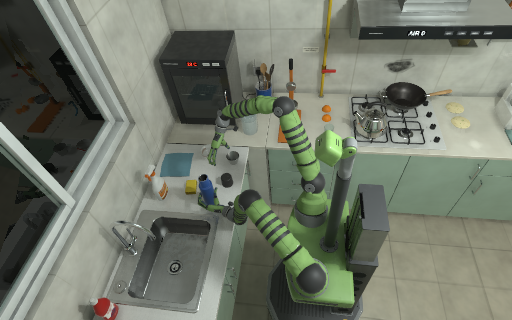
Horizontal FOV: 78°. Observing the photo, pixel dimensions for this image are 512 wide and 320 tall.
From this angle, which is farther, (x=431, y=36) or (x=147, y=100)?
(x=147, y=100)

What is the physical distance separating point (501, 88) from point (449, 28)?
107.6 cm

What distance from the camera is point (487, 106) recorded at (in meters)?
2.27

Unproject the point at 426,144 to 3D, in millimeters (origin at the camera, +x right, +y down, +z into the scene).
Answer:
(1115, -101, 2087)

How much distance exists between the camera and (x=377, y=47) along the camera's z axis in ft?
7.11

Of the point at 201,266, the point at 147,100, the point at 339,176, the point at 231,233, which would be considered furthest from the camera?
the point at 147,100

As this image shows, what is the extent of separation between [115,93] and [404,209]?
7.423ft

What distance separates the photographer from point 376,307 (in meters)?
2.24

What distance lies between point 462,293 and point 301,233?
151.5cm

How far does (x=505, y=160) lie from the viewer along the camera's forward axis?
201.0 cm

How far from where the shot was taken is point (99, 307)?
4.686 ft

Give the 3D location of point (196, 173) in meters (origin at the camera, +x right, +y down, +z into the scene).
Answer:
(-0.389, 0.088, 2.088)

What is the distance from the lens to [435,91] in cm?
237.2

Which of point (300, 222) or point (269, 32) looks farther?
point (269, 32)

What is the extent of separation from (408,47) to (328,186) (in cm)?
111.3

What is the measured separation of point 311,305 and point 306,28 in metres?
1.81

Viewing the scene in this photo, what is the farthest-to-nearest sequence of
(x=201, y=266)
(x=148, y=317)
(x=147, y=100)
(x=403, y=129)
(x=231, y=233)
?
(x=403, y=129) > (x=147, y=100) > (x=231, y=233) > (x=201, y=266) > (x=148, y=317)

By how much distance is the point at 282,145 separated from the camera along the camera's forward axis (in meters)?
2.19

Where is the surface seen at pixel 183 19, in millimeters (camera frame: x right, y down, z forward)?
(-498, -965, 2192)

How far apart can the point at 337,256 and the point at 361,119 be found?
982 mm

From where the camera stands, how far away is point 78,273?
145.0cm

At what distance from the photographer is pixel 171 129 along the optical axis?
2.39m
